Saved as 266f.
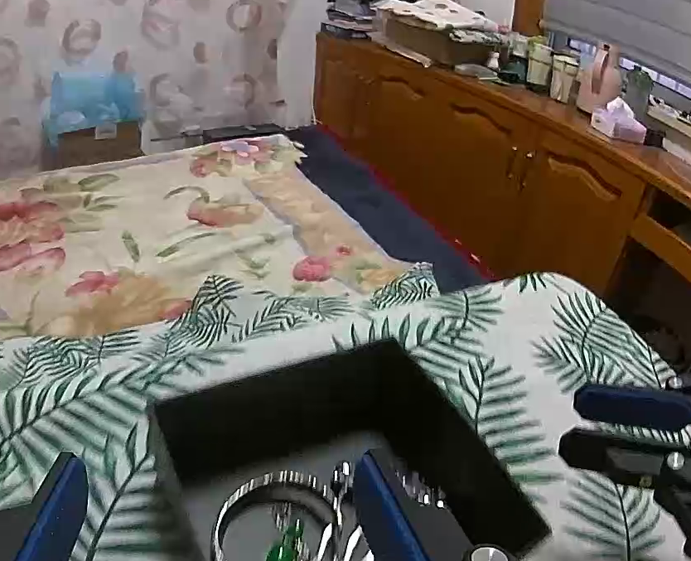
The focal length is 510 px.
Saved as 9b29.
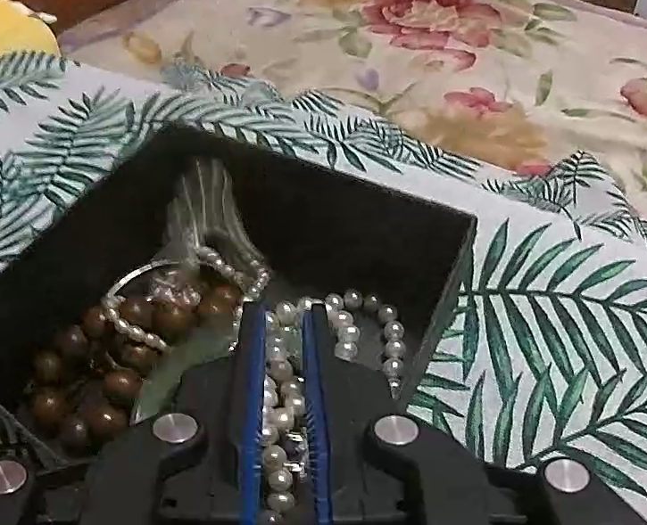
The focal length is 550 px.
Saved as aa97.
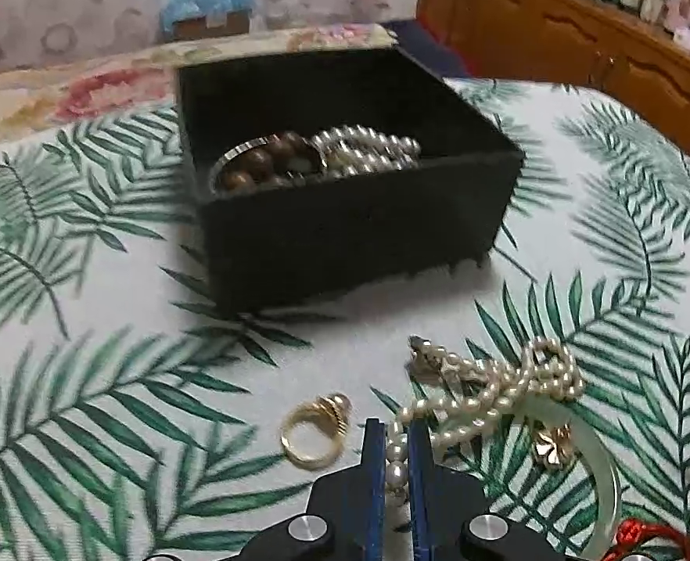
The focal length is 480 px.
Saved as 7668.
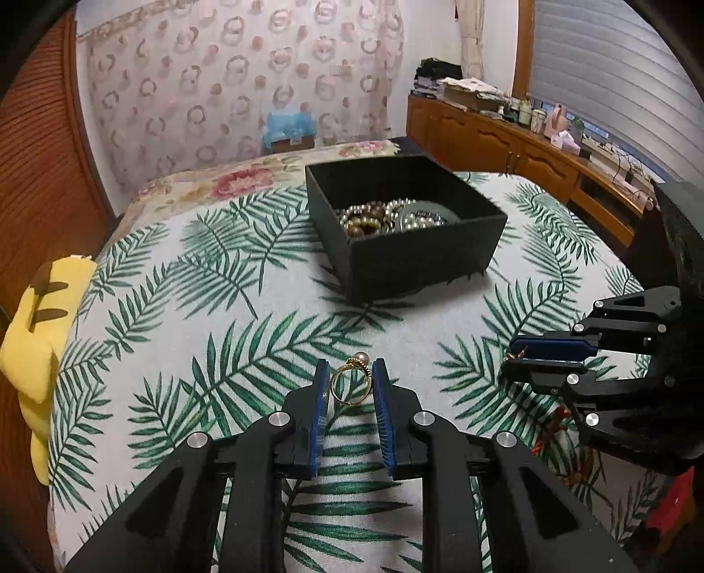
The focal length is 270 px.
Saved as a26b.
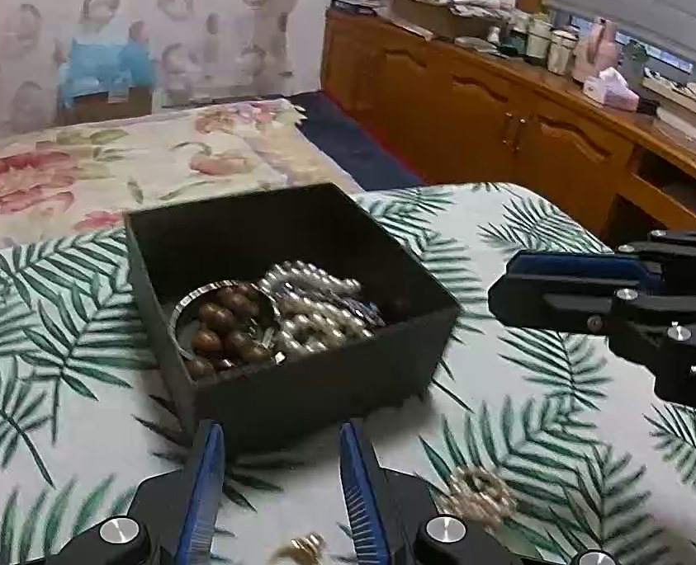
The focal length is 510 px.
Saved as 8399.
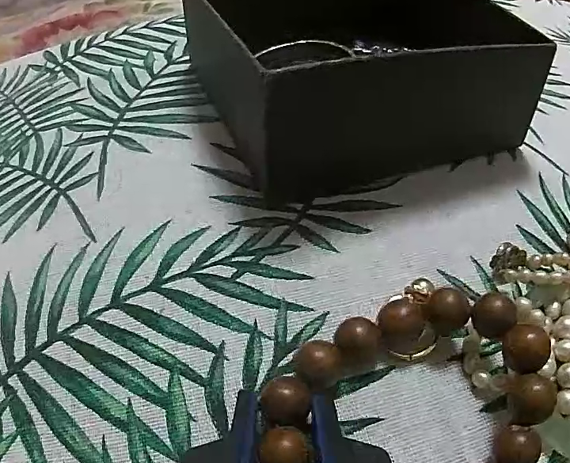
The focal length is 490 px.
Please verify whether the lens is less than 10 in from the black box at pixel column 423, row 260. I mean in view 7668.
Yes

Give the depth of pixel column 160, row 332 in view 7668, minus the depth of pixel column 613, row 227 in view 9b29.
-13.5 in

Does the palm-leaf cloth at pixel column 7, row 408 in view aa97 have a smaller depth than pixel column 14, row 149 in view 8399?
Yes

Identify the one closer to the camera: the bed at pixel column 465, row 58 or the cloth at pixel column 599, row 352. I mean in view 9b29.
The cloth

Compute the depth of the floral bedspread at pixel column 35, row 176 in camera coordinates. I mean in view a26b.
37.5 in

